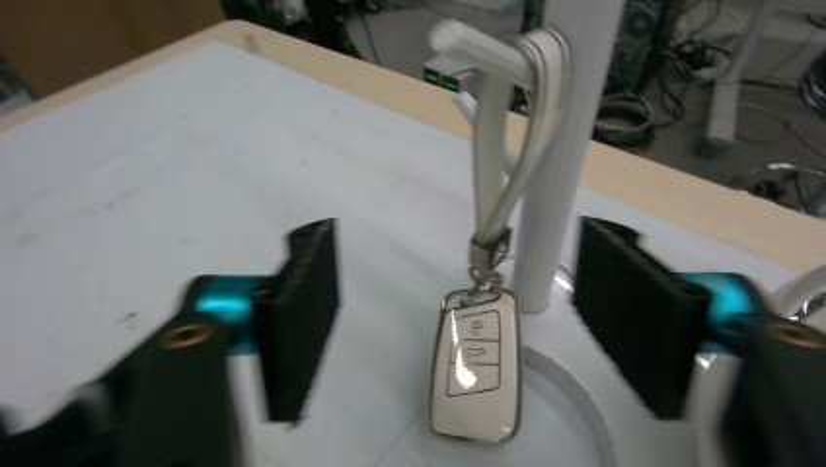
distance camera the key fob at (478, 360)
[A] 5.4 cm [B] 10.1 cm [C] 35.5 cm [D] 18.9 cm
D
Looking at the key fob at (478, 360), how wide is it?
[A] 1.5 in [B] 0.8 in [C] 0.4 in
A
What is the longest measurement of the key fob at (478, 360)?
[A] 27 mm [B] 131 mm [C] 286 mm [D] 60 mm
D
